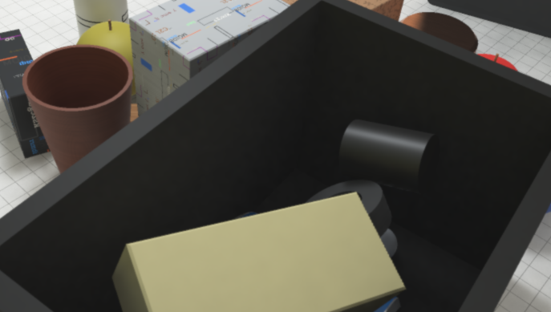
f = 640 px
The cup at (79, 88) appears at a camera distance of 51.7cm.
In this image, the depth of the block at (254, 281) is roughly 30.6cm.
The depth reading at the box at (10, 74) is 51.3cm.
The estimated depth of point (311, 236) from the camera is 33.3cm.
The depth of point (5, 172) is 52.8cm.
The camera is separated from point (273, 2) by 45.4cm.
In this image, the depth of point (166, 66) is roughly 42.3cm.
